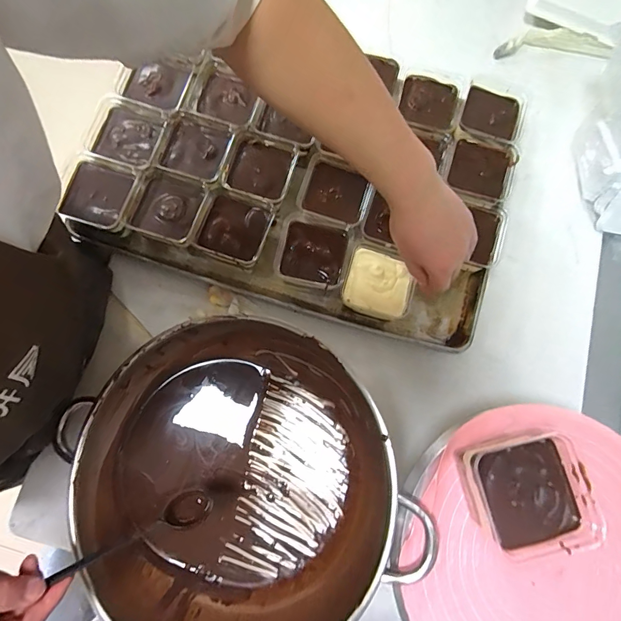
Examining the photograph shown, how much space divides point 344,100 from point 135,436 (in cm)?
45.0

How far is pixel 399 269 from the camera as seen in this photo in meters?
0.530

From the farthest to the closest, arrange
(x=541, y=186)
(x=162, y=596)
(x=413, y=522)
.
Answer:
1. (x=541, y=186)
2. (x=162, y=596)
3. (x=413, y=522)

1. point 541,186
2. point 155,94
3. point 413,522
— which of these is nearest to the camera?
point 413,522

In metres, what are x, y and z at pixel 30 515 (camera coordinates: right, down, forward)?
(-0.356, 0.261, 0.496)

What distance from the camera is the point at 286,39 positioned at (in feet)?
0.967

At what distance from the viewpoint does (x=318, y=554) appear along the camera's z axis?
456 mm

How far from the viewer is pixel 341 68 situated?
30.6 cm

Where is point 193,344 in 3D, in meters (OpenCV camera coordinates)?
(-0.150, 0.044, 0.500)

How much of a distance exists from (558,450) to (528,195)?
0.408 meters

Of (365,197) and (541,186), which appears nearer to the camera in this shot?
(365,197)

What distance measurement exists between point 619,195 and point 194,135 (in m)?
0.609

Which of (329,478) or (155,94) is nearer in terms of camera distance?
(329,478)

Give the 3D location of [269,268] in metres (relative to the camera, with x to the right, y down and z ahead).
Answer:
(-0.059, -0.062, 0.570)

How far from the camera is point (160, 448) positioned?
499 millimetres

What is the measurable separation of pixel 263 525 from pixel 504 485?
28.9cm

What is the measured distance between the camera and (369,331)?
21.45 inches

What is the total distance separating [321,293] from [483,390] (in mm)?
276

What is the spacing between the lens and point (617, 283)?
24.79 inches

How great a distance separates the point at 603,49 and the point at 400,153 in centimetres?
62.6

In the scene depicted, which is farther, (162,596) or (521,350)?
(521,350)

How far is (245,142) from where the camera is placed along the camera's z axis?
0.548 metres

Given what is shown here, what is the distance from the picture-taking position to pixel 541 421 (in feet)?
1.352
